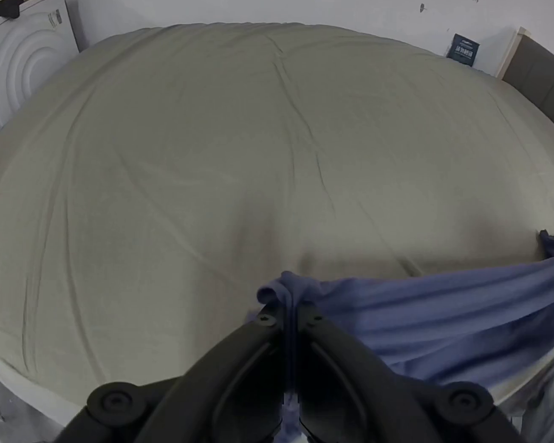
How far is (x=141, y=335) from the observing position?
0.20 m

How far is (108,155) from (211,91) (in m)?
0.22

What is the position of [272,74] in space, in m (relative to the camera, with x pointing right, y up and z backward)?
(-0.012, 0.308, -0.443)

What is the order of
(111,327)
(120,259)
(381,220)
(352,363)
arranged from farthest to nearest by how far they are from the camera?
(381,220) > (120,259) > (111,327) > (352,363)

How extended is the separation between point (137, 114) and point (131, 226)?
238mm

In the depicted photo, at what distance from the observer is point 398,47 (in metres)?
0.67

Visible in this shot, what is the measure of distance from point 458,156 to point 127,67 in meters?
0.80

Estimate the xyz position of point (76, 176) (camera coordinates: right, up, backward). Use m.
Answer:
(-0.314, 0.062, -0.288)

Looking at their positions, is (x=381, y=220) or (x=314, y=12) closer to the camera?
(x=381, y=220)

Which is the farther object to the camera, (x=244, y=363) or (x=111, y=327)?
(x=111, y=327)

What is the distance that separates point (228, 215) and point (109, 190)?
6.96 inches

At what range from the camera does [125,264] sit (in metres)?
0.23

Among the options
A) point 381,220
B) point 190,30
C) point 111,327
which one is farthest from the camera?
point 190,30

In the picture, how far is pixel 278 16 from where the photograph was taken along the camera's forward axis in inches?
30.12

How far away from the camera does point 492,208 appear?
0.29 m

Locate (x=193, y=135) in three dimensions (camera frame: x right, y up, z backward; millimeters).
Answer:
(-128, 127, -334)

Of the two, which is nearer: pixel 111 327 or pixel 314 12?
pixel 111 327

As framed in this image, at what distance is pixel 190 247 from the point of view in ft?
0.81

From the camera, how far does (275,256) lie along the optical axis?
0.809ft

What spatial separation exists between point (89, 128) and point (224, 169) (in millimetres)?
311

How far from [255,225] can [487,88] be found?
39.61 inches

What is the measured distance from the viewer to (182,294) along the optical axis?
221 mm

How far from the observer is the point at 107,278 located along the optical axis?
0.22 m
